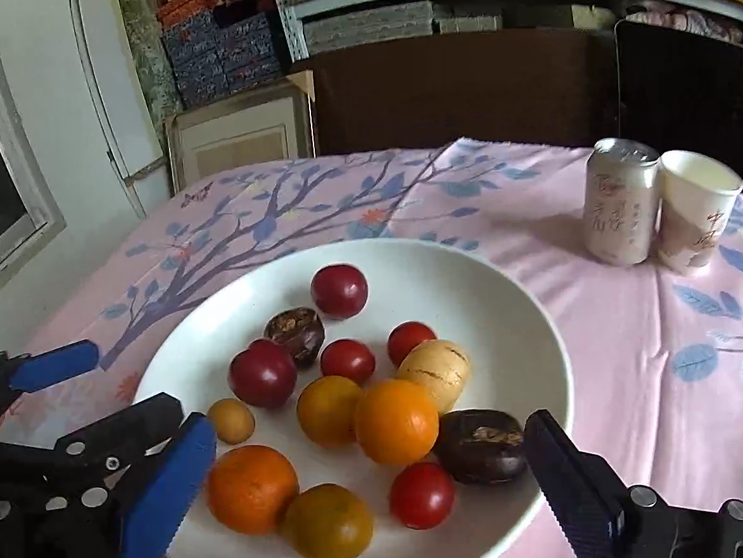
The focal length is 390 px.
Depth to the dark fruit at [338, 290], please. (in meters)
I'd estimate 0.258 m.
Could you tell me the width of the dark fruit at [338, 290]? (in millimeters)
39 mm
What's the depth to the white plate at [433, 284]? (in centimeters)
Maybe 27.1 cm.
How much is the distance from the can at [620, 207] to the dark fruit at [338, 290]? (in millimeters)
Just about 215 mm.
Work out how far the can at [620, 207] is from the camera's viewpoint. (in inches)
9.4 in, roughly.
